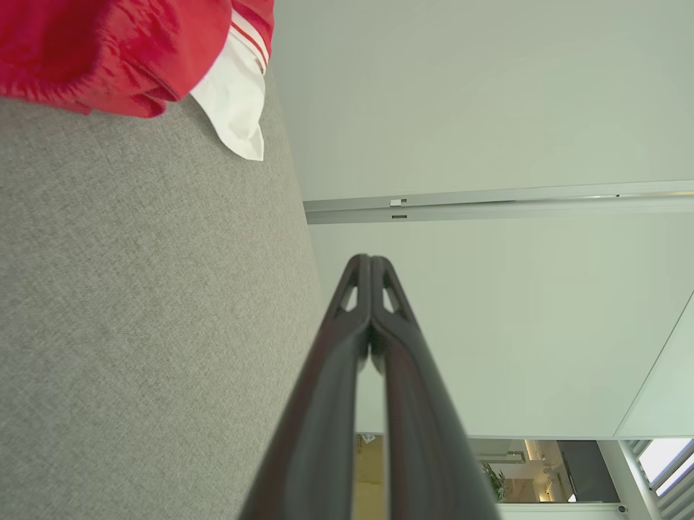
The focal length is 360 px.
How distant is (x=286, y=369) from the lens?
0.324 meters

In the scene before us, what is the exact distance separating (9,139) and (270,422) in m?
0.251

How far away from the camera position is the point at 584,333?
32.65 inches

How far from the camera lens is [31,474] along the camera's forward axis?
113 millimetres

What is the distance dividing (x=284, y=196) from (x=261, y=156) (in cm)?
8.2

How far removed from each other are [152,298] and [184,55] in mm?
104

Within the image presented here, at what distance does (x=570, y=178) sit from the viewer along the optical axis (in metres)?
0.618

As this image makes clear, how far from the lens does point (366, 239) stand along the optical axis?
2.566 ft

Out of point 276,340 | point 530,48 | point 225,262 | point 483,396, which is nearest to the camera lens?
point 225,262

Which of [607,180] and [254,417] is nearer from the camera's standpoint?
[254,417]

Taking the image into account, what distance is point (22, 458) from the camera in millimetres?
111

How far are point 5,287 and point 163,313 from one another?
0.226 ft

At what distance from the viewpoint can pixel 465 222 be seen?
718 mm

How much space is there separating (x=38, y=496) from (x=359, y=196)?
0.659 metres

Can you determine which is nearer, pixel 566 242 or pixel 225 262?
pixel 225 262

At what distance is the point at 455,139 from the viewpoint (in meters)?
0.612

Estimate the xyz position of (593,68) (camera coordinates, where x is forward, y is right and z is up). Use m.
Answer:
(0.497, 0.372, 0.289)

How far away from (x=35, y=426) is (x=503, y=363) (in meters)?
0.996

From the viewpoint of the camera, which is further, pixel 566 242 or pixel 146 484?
pixel 566 242

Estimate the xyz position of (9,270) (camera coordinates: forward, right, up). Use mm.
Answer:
(105, -102, -3)

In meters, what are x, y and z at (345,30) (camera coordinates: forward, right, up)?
(0.515, -0.002, 0.347)

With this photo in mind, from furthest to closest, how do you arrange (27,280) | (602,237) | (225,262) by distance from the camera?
(602,237) → (225,262) → (27,280)

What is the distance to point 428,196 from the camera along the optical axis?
0.696 m
